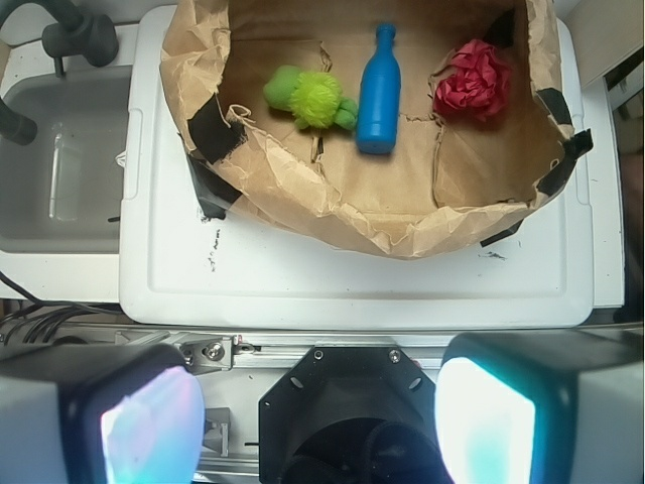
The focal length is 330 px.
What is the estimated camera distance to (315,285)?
28.3 centimetres

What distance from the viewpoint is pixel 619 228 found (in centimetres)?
28.4

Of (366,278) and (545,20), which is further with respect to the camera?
(366,278)

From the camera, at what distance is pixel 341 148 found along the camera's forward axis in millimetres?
279

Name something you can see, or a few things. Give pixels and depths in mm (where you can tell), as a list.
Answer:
- grey sink basin (61, 171)
- green animal (310, 98): 245 mm
- blue bottle (378, 90): 261 mm

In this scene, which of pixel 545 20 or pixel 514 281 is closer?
pixel 545 20

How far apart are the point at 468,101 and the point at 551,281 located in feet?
0.559

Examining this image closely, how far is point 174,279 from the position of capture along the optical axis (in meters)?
0.290

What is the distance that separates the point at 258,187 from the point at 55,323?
283mm

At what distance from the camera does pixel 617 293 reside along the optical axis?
27.9cm

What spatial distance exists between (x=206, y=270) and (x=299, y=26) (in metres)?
0.226

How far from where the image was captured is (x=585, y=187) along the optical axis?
28.3cm

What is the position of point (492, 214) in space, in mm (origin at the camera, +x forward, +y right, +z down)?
(170, 97, -17)

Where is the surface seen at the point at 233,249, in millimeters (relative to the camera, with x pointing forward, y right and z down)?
(289, -64, 2)

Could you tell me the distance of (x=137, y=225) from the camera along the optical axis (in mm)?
297

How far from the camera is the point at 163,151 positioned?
30.1 cm

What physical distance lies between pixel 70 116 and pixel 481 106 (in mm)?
430
